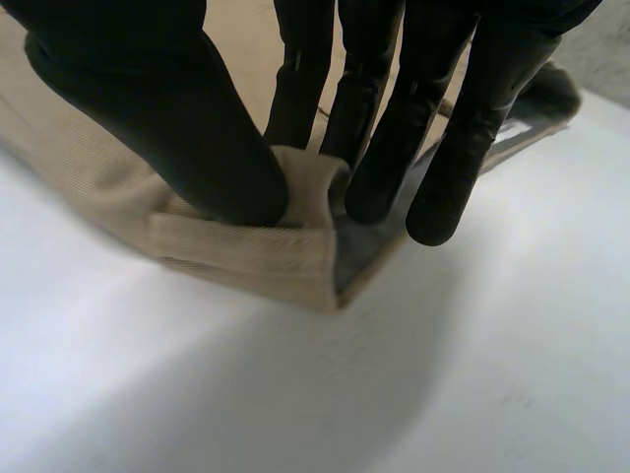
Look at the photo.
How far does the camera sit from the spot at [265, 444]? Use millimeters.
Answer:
95 mm
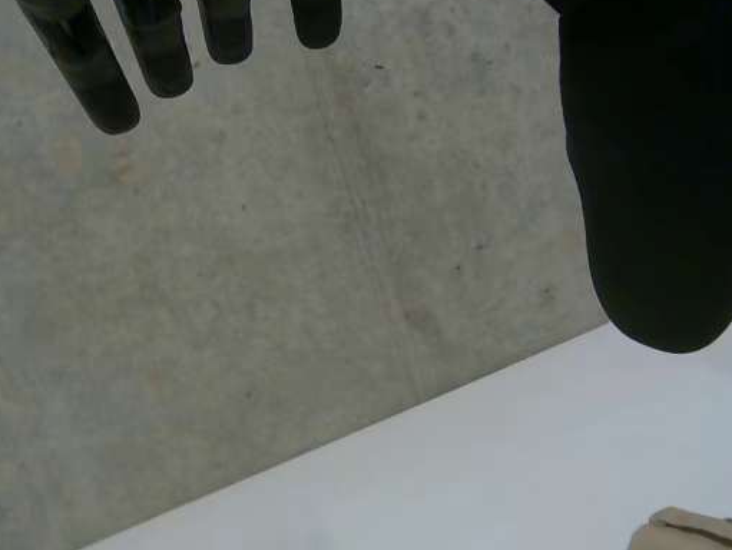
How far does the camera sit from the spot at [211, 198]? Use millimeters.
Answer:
650 mm
